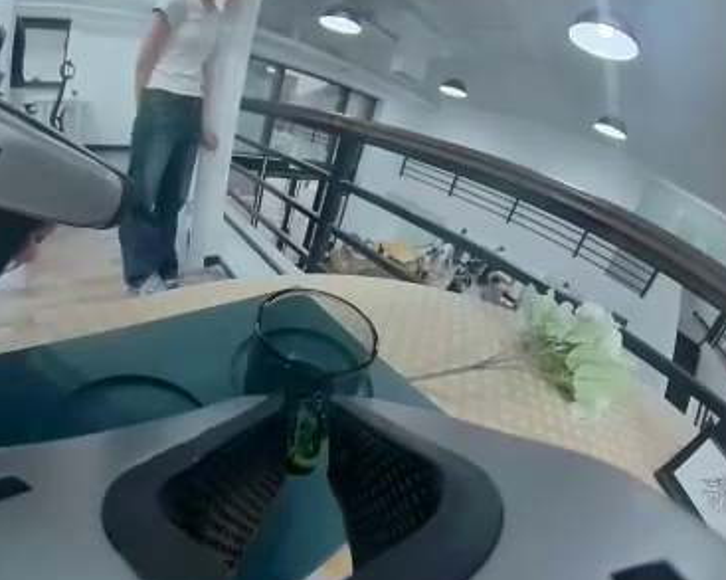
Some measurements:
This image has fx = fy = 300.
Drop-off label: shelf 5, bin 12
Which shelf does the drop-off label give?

The label gives shelf 5.

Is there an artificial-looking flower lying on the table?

Yes, there is.

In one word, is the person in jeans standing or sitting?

Standing

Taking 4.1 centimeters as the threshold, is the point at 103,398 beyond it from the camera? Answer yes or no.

Yes

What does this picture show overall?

A gripper reaches over a light patterned table with a clear glass, a dark teal mat and a pale flower, beside a railing overlooking a lower floor, with a person standing in the background.

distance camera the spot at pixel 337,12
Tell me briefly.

237.0 centimeters from the camera.

